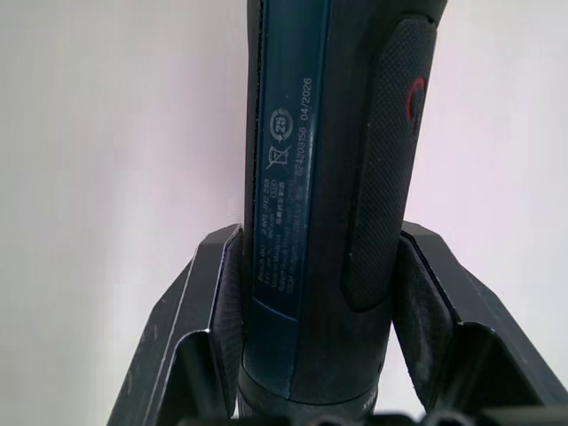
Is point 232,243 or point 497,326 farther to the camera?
point 232,243

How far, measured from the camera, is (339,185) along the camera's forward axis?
0.063 meters

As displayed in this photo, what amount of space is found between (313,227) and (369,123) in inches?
0.83

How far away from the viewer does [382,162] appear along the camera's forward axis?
0.208 ft

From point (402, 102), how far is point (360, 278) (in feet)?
0.111

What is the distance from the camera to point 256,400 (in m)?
0.084

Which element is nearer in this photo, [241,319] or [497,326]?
[497,326]

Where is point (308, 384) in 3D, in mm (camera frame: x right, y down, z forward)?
(5, 39, 78)

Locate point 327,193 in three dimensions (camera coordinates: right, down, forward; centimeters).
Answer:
(0.8, -0.3, 6.3)

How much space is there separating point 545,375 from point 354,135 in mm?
48

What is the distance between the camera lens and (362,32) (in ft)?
0.185

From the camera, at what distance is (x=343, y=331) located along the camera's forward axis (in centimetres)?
7.3

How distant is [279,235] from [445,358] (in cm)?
3.7

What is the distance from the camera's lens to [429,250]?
7.1 centimetres

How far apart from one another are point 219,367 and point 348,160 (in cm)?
4.4

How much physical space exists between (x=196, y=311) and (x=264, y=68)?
0.045 m

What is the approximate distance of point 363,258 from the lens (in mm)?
68

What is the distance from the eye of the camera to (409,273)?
2.84 inches

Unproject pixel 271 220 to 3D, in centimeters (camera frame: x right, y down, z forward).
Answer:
(-0.3, 0.2, 6.9)

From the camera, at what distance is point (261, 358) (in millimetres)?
81
